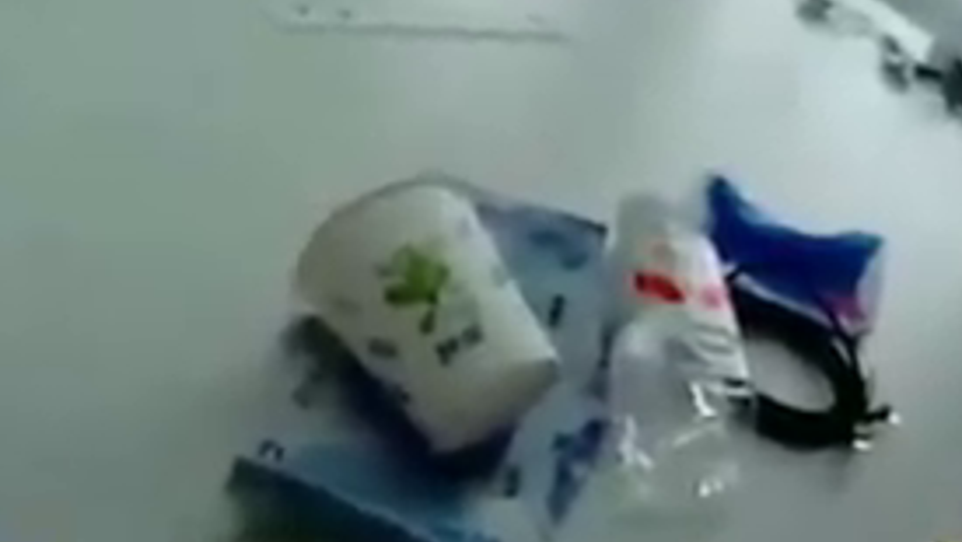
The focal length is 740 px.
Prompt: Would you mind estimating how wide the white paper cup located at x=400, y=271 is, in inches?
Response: 2.4 inches.

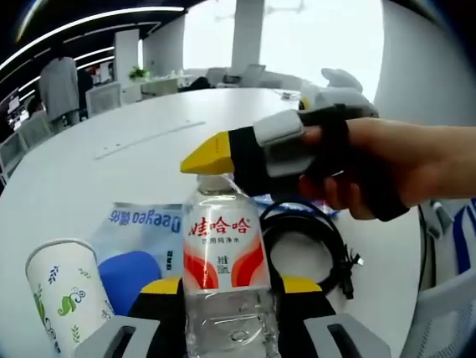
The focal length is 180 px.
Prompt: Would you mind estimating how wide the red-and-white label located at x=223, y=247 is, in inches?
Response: 1.9 inches.

